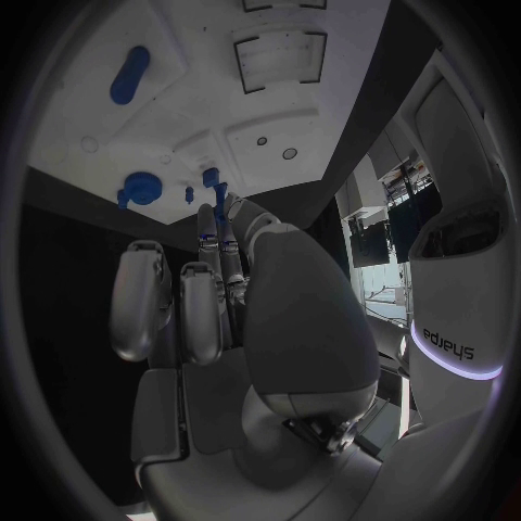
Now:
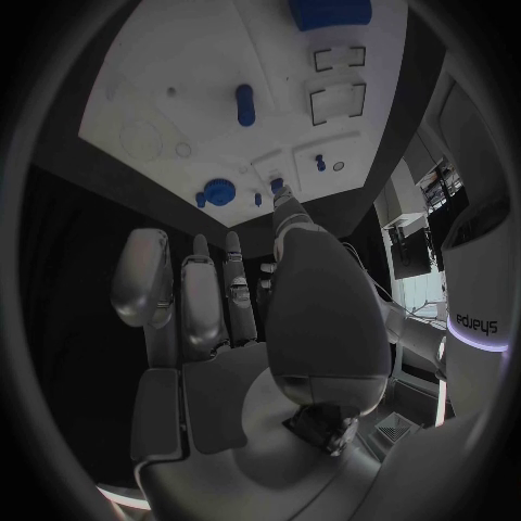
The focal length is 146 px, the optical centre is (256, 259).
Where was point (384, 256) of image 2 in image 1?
[343, 245]
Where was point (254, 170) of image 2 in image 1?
[179, 160]
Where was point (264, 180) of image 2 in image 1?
[194, 171]
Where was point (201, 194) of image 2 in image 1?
[121, 192]
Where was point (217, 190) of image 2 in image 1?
[139, 186]
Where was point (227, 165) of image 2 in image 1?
[143, 156]
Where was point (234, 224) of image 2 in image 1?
[172, 221]
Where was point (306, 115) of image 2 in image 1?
[236, 80]
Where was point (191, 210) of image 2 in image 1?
[120, 209]
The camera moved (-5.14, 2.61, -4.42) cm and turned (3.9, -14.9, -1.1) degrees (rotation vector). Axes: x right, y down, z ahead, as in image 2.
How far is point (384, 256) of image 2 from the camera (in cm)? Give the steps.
Same point in image 1: (343, 245)
Lens distortion: too large to triangulate
Depth ~ 124.2 cm
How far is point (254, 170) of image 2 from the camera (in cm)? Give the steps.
Same point in image 1: (179, 160)
Lens distortion: too large to triangulate
Depth ~ 23.4 cm
